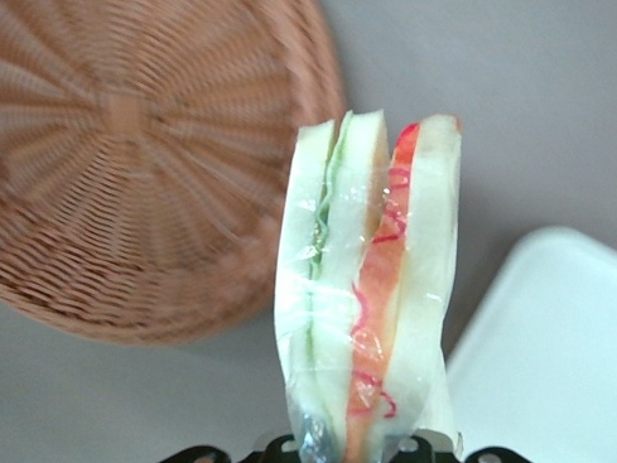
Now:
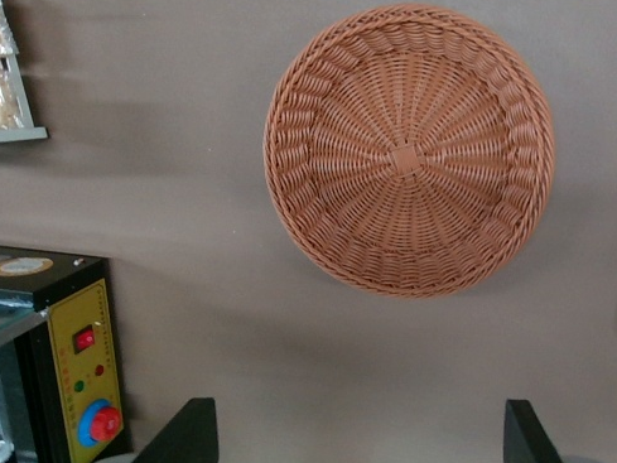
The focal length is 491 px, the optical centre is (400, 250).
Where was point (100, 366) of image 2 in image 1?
out of view
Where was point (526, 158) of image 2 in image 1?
hidden
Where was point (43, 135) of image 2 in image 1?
out of view
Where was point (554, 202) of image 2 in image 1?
hidden
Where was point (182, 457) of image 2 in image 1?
on the gripper
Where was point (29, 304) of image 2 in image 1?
out of view
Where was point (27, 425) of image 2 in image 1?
out of view
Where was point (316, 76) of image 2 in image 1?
out of view
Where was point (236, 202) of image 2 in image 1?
out of view
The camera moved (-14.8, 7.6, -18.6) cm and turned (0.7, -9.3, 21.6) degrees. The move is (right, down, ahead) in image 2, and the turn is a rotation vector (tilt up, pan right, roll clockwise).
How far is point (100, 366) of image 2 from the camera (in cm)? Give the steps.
In image 1: out of view, so can't triangulate
Depth ≈ 61.0 cm
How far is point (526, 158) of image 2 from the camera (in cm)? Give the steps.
In image 1: hidden, so can't triangulate
Depth ≈ 49.6 cm
